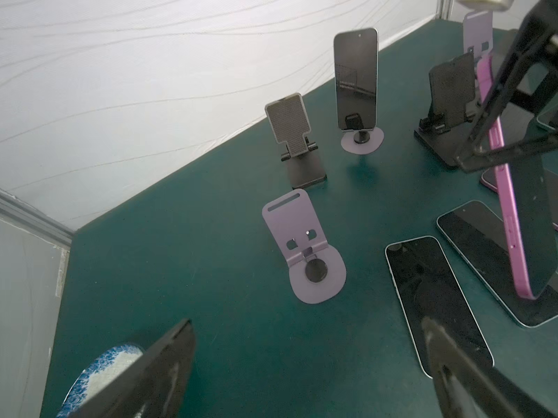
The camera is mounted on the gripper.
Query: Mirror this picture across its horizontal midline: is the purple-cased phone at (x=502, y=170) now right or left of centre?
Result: right
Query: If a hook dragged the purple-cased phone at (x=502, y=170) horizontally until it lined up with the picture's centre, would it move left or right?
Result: left
